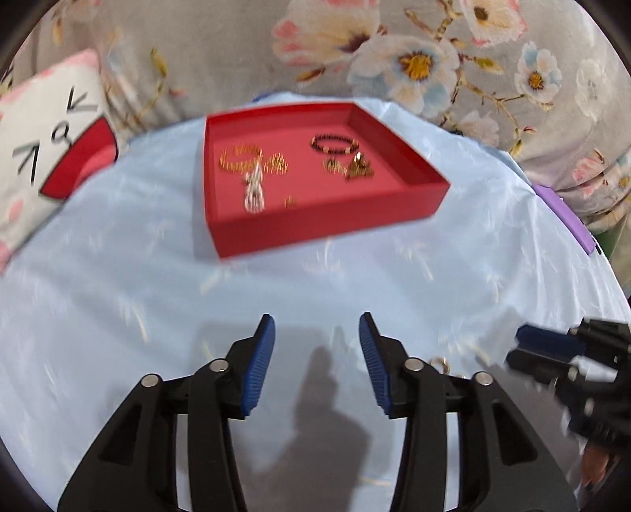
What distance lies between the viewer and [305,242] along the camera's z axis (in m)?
0.218

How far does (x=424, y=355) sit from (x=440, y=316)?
0.133 ft

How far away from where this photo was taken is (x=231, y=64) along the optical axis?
313 millimetres

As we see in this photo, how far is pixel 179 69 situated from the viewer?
0.957 feet

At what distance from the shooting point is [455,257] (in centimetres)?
22.5

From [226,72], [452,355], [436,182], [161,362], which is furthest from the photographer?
[226,72]

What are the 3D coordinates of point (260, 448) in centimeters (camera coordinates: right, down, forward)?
(-3.2, 11.1, 10.4)

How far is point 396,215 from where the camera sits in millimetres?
235

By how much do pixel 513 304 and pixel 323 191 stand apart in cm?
24.6

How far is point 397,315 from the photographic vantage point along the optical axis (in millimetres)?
176

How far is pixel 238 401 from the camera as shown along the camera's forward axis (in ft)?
0.205

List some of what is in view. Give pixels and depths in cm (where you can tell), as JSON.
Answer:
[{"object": "light blue cloth", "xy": [118, 276], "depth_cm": 17.1}, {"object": "red tray", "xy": [315, 227], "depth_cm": 20.5}, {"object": "dark bead bracelet", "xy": [333, 144]}, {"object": "cat-face pillow", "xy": [47, 154]}]

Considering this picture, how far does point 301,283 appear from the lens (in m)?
0.189

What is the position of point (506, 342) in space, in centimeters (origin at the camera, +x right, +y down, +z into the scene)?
(17.1, 7.8, 15.7)

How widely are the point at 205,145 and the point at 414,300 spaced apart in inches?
10.36

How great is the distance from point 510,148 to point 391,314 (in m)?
0.586

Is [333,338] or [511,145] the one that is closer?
[333,338]

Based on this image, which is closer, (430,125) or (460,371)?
(460,371)
